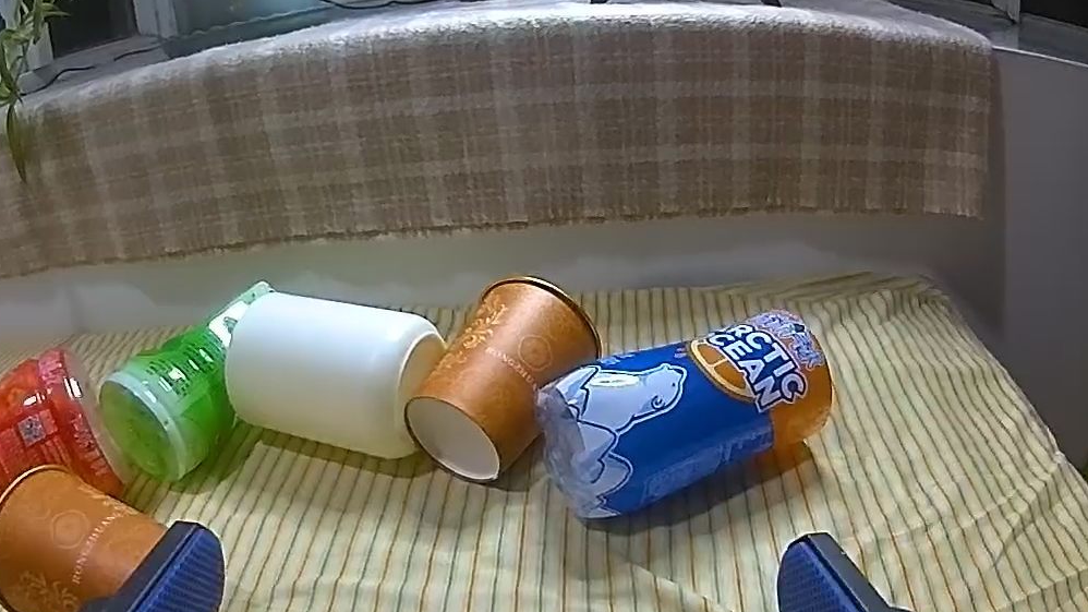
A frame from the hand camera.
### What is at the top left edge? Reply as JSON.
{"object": "green plant leaves"}

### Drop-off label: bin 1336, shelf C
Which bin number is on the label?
Bin 1336

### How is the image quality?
The scene is fairly clear, though a bit grainy, with bright glare on some of the shiny surfaces.

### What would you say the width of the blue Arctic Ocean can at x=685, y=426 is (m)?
About 0.062 m.

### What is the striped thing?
A cloth covering the surface

